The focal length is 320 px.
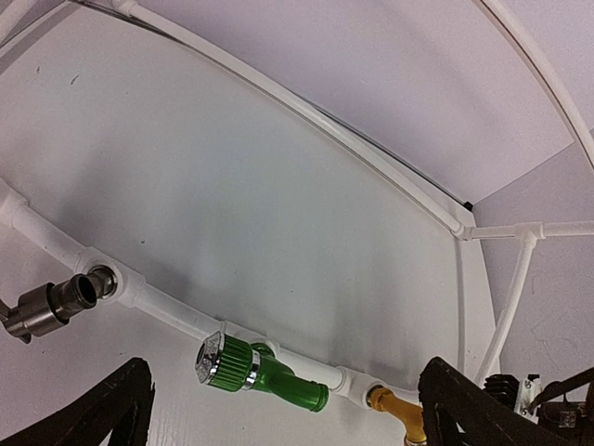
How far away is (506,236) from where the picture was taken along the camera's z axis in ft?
1.737

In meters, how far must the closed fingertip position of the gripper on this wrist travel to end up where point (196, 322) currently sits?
0.235

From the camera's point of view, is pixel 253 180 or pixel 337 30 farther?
pixel 337 30

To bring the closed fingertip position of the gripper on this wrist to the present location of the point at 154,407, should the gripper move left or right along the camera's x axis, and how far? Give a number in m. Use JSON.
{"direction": "left", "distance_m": 0.125}

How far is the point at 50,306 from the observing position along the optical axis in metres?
0.144

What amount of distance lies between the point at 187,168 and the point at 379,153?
431 millimetres

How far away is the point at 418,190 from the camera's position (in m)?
0.633

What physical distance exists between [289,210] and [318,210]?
5.4 cm

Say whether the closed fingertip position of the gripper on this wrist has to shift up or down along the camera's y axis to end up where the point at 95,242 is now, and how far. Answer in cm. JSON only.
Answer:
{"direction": "up", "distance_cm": 2.6}

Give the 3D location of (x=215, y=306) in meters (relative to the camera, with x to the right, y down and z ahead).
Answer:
(-0.078, 0.094, 0.322)

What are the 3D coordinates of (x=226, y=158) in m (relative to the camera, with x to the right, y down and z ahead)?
(-0.085, -0.080, 0.421)

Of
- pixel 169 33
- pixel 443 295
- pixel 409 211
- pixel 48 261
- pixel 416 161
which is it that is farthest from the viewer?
pixel 416 161

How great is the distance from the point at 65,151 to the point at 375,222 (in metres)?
0.476

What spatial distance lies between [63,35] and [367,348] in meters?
0.663

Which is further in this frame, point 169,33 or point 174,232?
point 169,33

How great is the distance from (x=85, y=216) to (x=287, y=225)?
0.830ft

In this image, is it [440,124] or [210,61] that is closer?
[210,61]

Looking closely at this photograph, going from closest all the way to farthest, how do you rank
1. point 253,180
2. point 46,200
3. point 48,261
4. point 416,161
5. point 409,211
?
point 48,261, point 46,200, point 253,180, point 409,211, point 416,161

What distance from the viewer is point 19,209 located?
24.3 cm

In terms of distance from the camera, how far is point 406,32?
47.3 centimetres

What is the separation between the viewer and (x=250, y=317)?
0.335 meters

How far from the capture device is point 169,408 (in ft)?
0.806

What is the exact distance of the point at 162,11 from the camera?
479mm

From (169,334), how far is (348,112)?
0.552 meters

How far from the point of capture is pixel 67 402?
0.647 ft

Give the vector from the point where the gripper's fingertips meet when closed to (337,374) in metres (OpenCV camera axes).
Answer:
(0.055, 0.129, 0.236)

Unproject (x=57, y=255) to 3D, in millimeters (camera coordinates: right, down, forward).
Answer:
(-227, 37, 251)
